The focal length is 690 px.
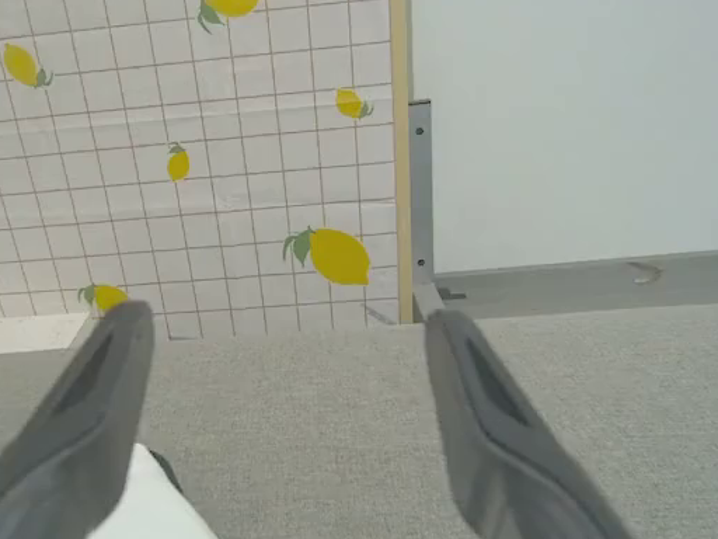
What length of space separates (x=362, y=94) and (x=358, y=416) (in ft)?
1.915

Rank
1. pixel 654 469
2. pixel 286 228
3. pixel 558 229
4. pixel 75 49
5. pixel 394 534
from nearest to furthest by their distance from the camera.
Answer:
pixel 394 534, pixel 654 469, pixel 75 49, pixel 286 228, pixel 558 229

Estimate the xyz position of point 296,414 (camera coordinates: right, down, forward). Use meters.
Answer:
(-0.034, 0.078, 0.373)

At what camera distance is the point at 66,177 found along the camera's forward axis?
0.898 m

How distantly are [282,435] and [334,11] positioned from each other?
2.037 feet

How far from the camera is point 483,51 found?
1.051 meters

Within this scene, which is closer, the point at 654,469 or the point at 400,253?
the point at 654,469

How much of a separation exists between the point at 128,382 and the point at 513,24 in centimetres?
104.9

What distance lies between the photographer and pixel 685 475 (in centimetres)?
32.8

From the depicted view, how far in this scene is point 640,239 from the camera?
1195 millimetres

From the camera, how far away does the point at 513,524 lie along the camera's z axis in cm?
7.7

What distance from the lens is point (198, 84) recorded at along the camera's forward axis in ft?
2.816

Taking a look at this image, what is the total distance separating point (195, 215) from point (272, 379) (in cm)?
56.7

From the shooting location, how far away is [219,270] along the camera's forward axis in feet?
3.175

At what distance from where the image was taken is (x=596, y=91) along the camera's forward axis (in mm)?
1089

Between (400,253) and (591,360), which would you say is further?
(400,253)

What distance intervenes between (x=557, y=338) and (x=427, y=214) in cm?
68.7

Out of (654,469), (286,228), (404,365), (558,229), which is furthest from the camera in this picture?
(558,229)

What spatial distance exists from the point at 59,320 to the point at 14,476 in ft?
3.226

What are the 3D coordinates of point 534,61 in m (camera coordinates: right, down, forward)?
(0.256, -0.308, 1.062)

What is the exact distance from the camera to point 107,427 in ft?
0.264

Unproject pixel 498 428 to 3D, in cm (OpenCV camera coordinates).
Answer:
(1.6, 1.9, 8.5)

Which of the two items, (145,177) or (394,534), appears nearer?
(394,534)
